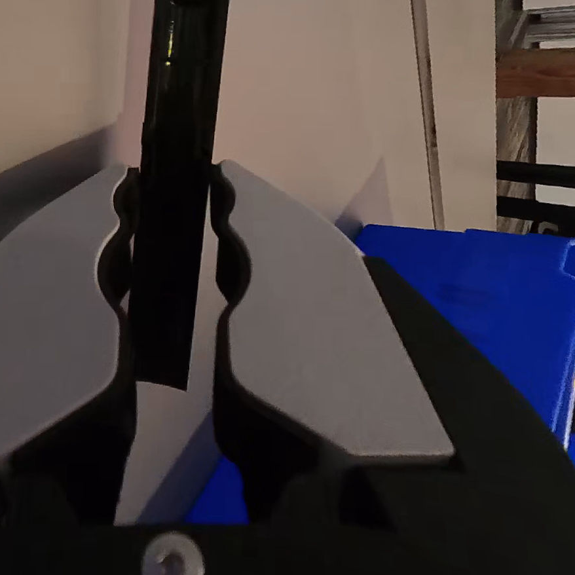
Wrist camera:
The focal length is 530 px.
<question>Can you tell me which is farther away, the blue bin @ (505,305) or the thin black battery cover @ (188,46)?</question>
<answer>the blue bin</answer>
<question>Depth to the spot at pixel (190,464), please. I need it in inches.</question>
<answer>8.3 in</answer>
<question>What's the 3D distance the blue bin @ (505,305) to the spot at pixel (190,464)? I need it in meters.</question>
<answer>0.145 m</answer>
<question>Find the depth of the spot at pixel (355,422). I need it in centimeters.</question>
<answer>7.5 cm</answer>
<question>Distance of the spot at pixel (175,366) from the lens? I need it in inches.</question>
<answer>5.6 in</answer>
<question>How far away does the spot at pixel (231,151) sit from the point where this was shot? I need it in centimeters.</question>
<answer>18.4 cm</answer>
